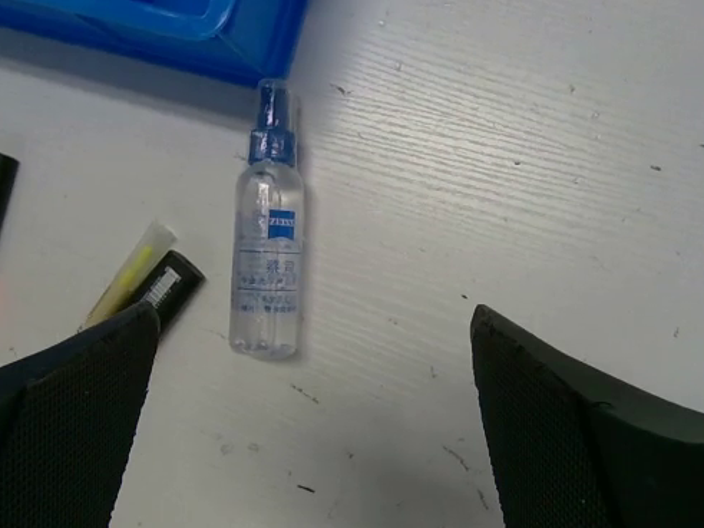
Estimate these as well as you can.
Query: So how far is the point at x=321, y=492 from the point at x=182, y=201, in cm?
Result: Around 16.6 cm
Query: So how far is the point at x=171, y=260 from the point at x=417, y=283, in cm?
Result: Around 12.7 cm
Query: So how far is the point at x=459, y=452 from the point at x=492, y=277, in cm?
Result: Around 8.4 cm
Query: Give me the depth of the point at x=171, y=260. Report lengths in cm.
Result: Around 28.8 cm
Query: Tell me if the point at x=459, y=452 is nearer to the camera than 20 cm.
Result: Nope
